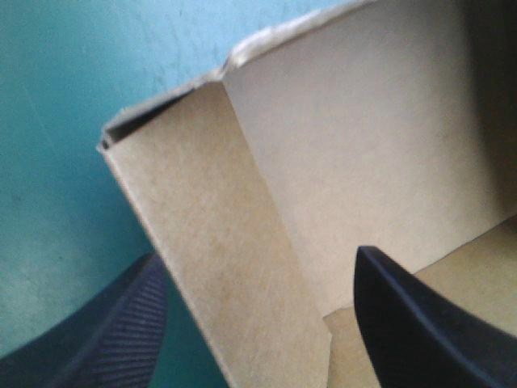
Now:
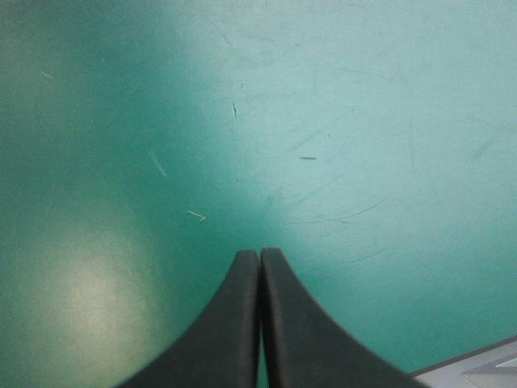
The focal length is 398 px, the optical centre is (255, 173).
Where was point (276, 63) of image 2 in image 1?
out of view
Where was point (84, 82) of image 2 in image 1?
out of view
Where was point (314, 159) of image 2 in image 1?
out of view
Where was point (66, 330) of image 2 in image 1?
out of view
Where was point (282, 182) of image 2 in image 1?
out of view
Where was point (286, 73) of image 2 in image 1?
out of view
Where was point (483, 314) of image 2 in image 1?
out of view
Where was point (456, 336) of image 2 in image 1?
out of view
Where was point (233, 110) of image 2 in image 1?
out of view
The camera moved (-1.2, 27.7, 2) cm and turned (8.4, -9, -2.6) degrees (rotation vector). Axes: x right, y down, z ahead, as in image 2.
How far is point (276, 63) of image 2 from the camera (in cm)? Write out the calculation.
In image 1: out of view, so can't triangulate
Estimated depth ≈ 23.0 cm
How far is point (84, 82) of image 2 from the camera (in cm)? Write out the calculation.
In image 1: out of view, so can't triangulate
Estimated depth ≈ 22.8 cm
